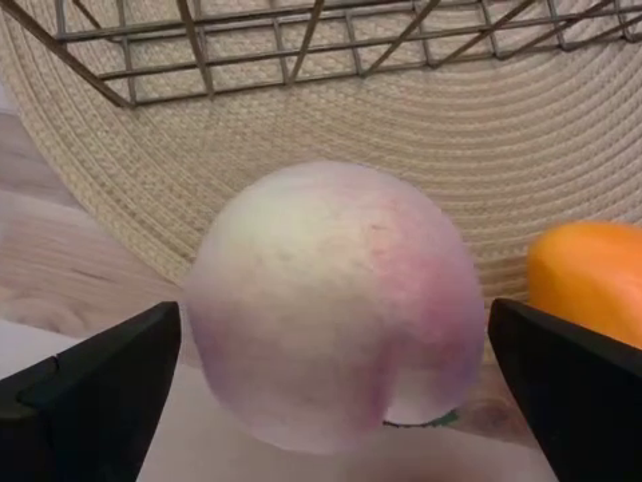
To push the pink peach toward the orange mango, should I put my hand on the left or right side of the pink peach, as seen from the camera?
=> left
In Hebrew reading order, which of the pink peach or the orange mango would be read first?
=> the orange mango
